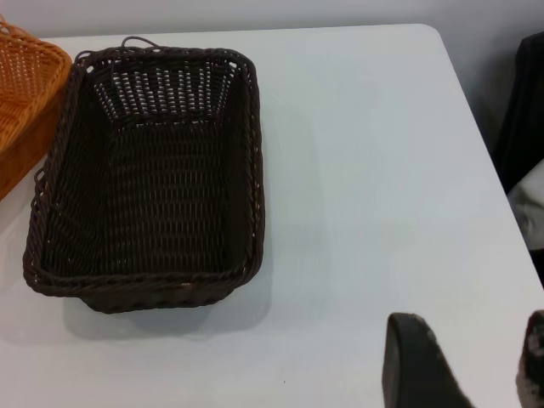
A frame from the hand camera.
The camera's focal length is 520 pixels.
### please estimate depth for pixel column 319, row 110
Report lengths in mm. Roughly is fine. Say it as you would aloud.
Six hundred thirty-six millimetres.

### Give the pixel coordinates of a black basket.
column 148, row 173

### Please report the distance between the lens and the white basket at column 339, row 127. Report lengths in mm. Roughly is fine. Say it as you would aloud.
No white basket in this image.

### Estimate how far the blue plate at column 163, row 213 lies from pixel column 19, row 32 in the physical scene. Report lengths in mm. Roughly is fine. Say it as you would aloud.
Blue plate not visible.

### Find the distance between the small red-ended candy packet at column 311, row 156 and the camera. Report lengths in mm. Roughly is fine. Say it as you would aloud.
Small red-ended candy packet not visible.

